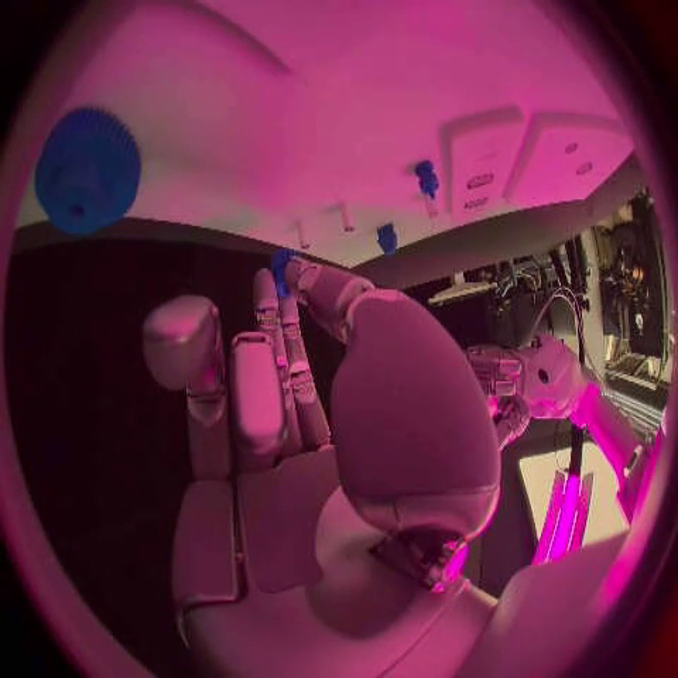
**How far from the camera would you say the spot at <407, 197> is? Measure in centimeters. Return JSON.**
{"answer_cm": 14.2}

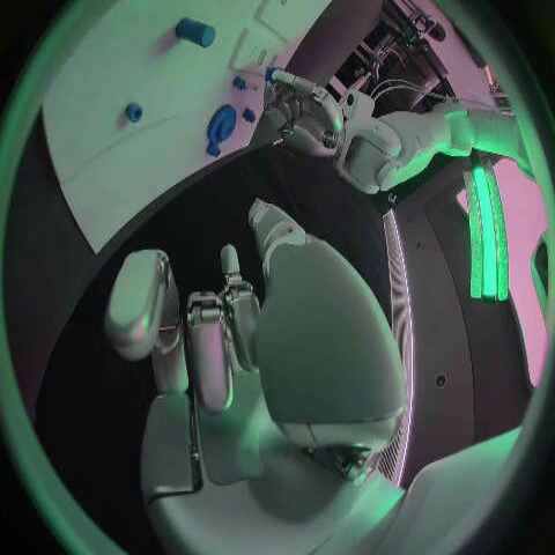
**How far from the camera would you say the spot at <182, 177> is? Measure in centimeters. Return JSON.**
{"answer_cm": 23.5}

